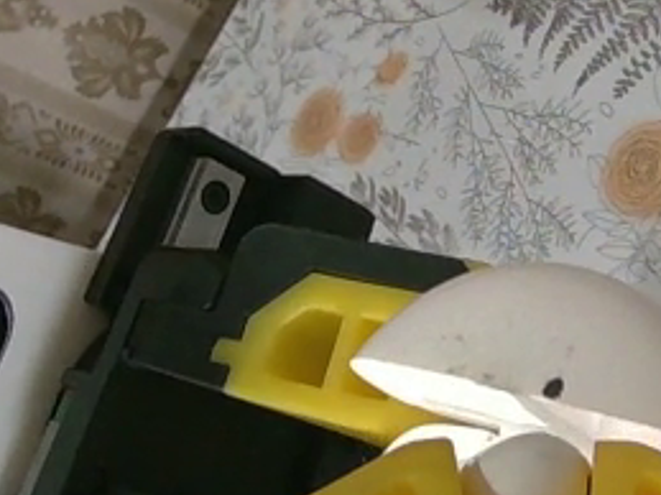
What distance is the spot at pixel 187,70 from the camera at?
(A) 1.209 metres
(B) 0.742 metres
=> B
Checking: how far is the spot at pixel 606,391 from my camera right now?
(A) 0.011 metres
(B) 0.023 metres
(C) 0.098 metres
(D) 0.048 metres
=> C
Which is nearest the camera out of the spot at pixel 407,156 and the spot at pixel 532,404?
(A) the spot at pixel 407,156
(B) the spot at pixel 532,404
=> B
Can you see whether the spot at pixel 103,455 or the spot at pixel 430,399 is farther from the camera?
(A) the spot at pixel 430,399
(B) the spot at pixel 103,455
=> B
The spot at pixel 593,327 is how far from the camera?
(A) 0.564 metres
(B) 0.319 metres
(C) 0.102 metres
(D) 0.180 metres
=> C
